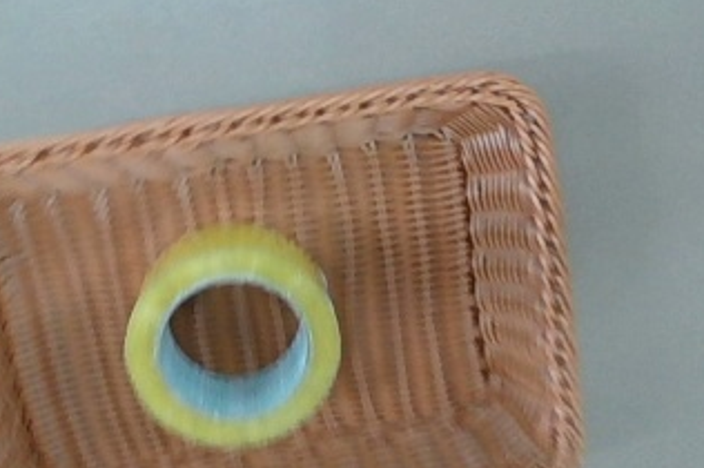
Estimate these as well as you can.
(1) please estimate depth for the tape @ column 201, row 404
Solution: 463 mm
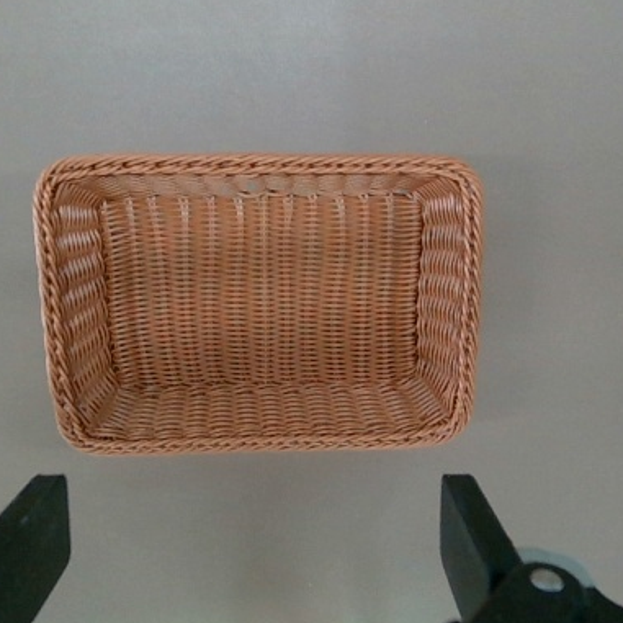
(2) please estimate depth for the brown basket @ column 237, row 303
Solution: 554 mm
